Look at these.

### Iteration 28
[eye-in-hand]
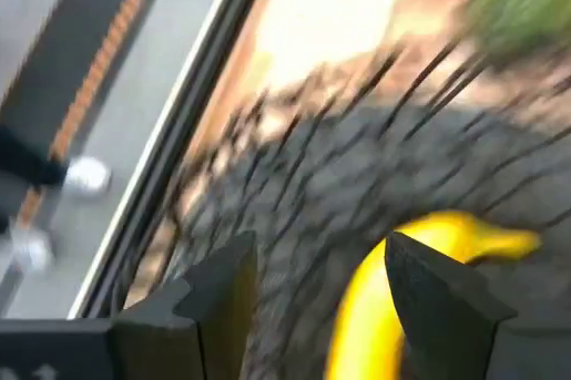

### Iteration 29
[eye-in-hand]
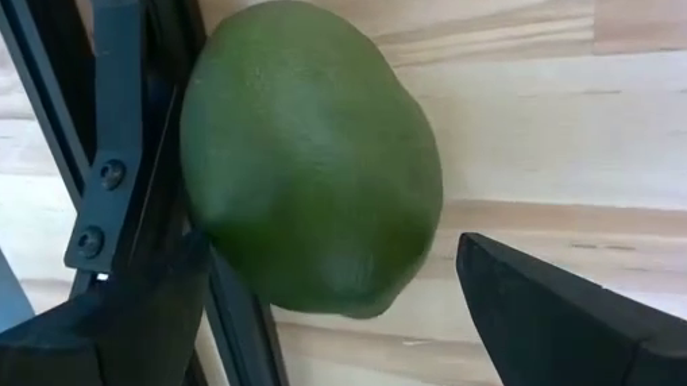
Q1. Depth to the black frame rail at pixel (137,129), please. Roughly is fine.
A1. 109 mm

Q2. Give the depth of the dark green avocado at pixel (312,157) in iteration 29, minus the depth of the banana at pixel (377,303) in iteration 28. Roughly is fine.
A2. -96 mm

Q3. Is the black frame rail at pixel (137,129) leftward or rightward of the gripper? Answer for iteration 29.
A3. left

